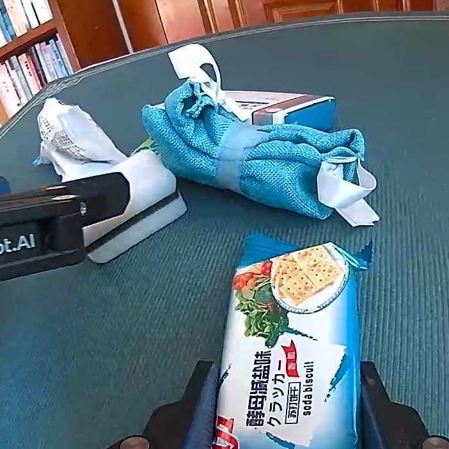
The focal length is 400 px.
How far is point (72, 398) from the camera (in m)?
0.143
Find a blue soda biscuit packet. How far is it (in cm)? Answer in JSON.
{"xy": [287, 423], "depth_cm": 10.1}
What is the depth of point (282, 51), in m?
0.355
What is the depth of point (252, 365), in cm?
11.4
